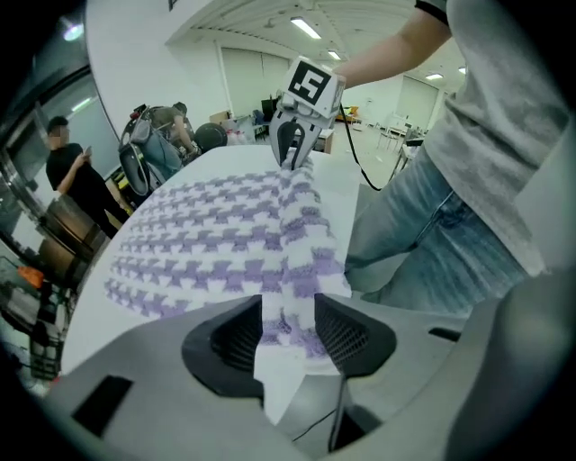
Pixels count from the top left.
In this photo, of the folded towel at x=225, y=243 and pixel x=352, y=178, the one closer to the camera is the folded towel at x=225, y=243.
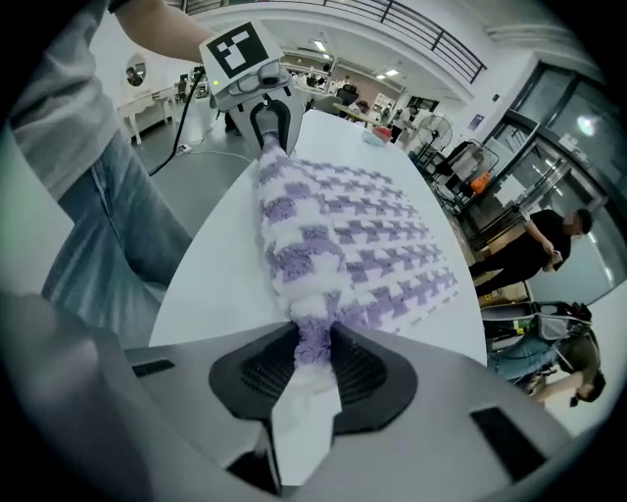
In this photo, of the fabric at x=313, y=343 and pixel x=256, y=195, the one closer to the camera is the fabric at x=313, y=343.
